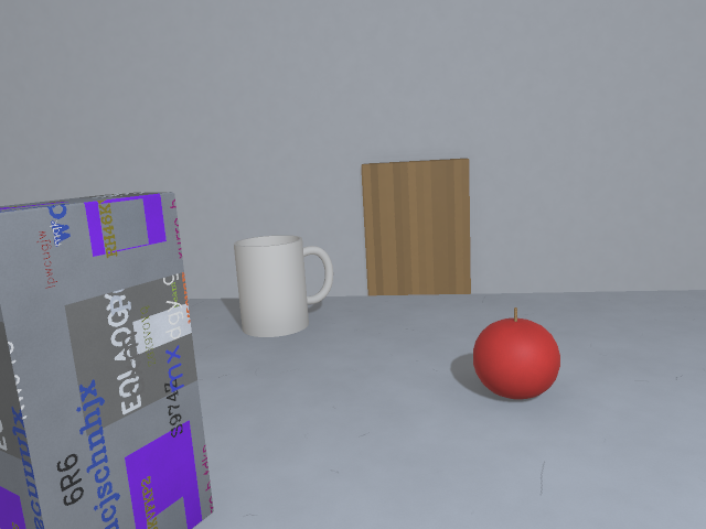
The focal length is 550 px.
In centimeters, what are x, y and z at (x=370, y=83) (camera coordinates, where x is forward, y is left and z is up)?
(275.8, -8.6, 91.4)

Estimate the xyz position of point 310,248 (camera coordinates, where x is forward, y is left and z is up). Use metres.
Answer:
(0.622, 0.048, 0.018)

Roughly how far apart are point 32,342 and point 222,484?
0.529ft

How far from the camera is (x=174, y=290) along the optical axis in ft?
0.884

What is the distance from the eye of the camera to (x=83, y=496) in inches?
9.19

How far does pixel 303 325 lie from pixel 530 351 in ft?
0.931

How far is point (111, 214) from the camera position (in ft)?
0.779

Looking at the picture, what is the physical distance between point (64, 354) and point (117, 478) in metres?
0.066

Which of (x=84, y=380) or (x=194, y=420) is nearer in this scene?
(x=84, y=380)

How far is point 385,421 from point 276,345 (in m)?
0.199

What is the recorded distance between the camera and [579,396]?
0.413 metres

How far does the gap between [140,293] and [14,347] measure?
0.190 feet

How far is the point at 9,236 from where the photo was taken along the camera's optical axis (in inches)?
7.94

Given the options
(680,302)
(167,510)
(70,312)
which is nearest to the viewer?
(70,312)

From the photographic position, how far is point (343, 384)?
459 millimetres

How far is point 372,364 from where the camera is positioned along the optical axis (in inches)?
19.58

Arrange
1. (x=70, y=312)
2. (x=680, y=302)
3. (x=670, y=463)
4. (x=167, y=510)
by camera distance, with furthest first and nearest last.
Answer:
(x=680, y=302) > (x=670, y=463) > (x=167, y=510) > (x=70, y=312)

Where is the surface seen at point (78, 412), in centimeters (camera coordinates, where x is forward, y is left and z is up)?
(22.9, 11.5, -6.2)

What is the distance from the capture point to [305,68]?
2.785 m

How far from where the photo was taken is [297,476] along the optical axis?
0.331 m

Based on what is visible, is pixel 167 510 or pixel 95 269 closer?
pixel 95 269

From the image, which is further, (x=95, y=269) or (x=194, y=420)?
(x=194, y=420)

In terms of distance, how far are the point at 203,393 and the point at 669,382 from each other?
372 millimetres
